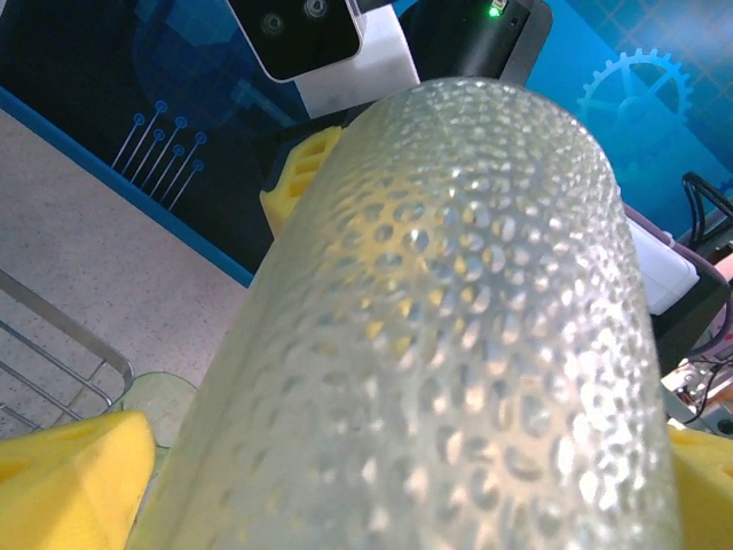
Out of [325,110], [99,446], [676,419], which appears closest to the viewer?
[99,446]

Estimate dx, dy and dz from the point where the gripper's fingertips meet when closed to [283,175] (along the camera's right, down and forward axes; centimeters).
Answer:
(-3.0, -6.8, 6.2)

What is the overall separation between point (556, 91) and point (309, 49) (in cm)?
57.2

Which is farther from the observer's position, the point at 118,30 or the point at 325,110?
the point at 118,30

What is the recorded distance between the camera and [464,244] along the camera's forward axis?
60mm

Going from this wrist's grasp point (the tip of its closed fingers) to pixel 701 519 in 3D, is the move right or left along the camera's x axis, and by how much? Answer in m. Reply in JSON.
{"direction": "right", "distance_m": 0.049}

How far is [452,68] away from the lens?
229 mm

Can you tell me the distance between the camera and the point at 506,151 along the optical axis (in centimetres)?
7.6

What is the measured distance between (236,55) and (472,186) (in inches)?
26.74

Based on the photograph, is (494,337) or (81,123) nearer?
(494,337)

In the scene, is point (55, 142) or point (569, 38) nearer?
point (569, 38)

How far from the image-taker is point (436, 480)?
0.142 feet

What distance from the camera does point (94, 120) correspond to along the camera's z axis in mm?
692

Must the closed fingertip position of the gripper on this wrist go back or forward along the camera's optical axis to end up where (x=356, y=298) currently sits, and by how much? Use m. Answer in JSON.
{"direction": "back", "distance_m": 0.036}

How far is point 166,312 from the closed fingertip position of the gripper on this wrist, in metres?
0.523

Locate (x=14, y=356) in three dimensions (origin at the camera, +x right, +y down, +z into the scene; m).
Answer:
(-0.310, 0.073, 0.388)

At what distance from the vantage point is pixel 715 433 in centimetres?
69.1

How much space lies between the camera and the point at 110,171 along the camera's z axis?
2.324 ft

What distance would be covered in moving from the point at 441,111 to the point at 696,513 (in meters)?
0.079

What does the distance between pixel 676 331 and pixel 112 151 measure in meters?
0.787

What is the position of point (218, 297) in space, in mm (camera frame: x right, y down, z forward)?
(-213, 33, 641)

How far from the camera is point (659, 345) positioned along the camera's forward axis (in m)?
0.387

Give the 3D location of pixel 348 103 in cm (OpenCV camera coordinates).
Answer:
(-0.8, -7.2, 18.9)

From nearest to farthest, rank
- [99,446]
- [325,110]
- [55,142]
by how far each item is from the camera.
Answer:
[99,446], [325,110], [55,142]

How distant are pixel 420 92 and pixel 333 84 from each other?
9.8 centimetres

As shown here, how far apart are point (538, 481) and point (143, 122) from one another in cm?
78.1

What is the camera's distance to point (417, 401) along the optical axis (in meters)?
0.047
